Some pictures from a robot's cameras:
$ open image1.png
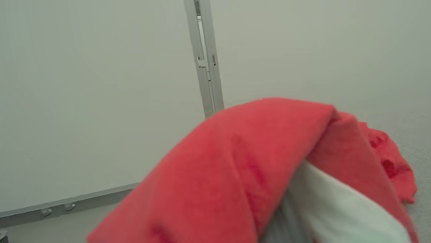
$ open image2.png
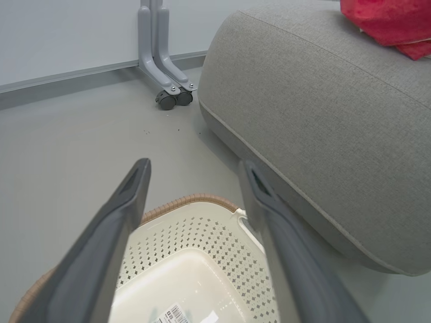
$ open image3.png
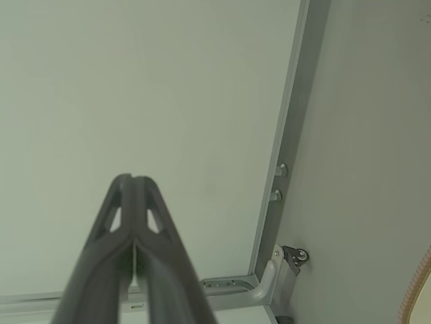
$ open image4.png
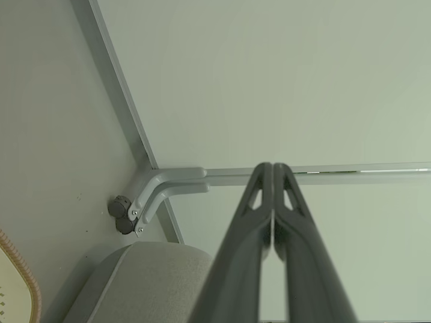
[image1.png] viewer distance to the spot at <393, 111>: 0.554m
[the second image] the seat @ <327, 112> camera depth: 0.342m
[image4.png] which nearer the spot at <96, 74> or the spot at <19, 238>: the spot at <19, 238>
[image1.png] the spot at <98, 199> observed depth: 1.031m
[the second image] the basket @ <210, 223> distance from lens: 0.359m
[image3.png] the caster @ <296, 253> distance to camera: 1.011m
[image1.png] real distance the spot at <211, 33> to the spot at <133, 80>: 0.308m
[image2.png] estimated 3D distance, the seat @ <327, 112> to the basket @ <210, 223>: 0.245m
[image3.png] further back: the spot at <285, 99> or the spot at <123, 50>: the spot at <285, 99>
